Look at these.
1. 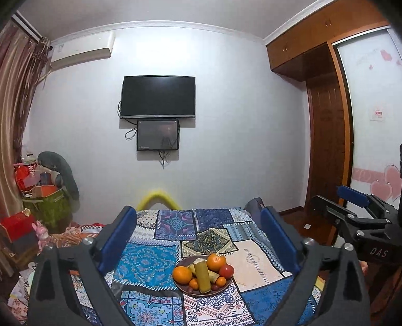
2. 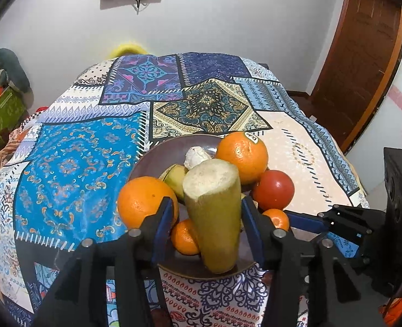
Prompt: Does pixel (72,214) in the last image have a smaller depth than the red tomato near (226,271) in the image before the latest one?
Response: yes

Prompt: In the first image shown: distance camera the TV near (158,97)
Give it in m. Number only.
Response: 1.40

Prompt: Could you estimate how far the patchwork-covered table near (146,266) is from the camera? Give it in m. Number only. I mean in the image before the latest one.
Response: 0.45

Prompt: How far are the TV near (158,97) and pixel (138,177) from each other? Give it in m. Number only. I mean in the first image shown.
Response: 0.81

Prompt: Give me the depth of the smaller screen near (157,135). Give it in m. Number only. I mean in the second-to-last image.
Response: 1.43

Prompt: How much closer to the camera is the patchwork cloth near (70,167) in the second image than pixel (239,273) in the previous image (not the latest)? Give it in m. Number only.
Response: 0.25

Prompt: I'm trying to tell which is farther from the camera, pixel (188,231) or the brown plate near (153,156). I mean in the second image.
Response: brown plate near (153,156)

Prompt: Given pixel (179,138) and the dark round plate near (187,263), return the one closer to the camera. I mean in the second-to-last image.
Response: dark round plate near (187,263)

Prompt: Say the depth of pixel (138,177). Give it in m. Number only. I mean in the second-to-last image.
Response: 1.49

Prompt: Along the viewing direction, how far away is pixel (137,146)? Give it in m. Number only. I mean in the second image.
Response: 0.24

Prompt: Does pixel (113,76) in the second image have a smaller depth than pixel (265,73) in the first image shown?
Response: yes

